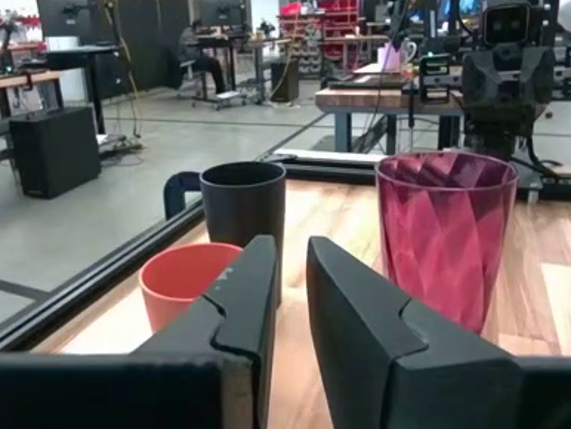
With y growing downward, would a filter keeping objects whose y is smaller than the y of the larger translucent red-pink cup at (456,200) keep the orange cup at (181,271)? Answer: no
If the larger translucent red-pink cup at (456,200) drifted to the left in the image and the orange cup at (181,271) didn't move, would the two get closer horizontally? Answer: yes
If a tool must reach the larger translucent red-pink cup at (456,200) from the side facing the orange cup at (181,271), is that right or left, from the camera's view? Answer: left
